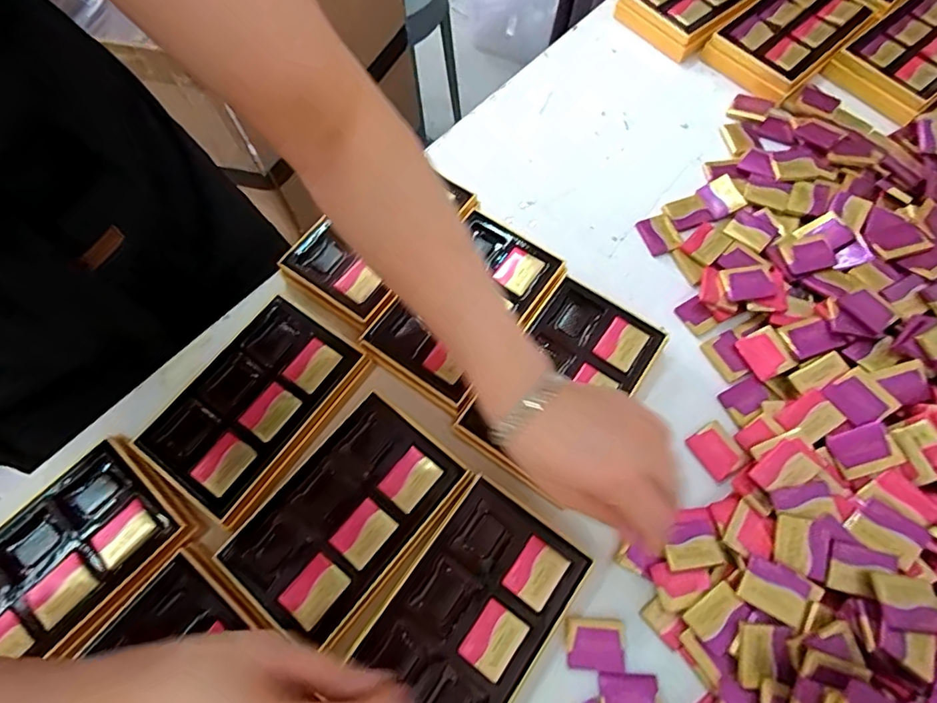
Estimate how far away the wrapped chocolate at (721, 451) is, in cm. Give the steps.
Endpoints: (699, 429), (735, 474)
Actual size: about 4.6 cm
Size in pixels = sqrt((735 - 699)^2 + (474 - 429)^2) = 58 px
Focal length: about 520 px
Depth = focal length * actual size / size in pixels = 520 * 4.6 / 58 = 41.2 cm
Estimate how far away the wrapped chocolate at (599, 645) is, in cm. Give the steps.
Endpoints: (566, 647), (624, 647)
Actual size: about 4.0 cm
Size in pixels = 624 - 566 = 58 px
Depth = focal length * actual size / size in pixels = 520 * 4.0 / 58 = 35.9 cm
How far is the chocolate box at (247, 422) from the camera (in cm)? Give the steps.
Endpoints: (312, 318), (175, 482)
Actual size: about 17.3 cm
Size in pixels = sqrt((312 - 175)^2 + (482 - 318)^2) = 214 px
Depth = focal length * actual size / size in pixels = 520 * 17.3 / 214 = 42.0 cm
